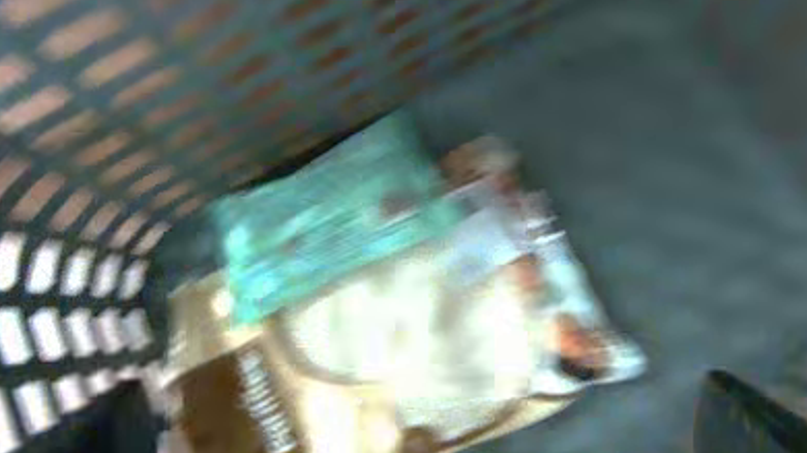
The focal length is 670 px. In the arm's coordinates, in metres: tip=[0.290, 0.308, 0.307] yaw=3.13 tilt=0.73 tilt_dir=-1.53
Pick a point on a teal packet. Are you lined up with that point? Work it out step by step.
Teal packet: at (356, 207)
Where the gripper would land if it went straight down: (451, 376)
Error right in the image ≈ -0.048 m
Error up in the image ≈ 0.084 m
Image right, in the arm's axes = (cos(yaw), sin(yaw)) = (cos(3.13), sin(3.13)) = (-1.000, 0.012)
Image up, in the arm's axes = (-sin(yaw), cos(yaw)) = (-0.012, -1.000)
Move = error right × image right + error up × image up = -0.048 × (-1.000, 0.012) + 0.084 × (-0.012, -1.000) = (0.047, -0.085) m
New position = tip + move = (0.290, 0.308) + (0.047, -0.085) = (0.337, 0.223) m
Length of the move = √(0.047² + (-0.085)²) = 0.097 m
Lined up (within 0.02 m)? 0.097 ≥ 0.02, so no
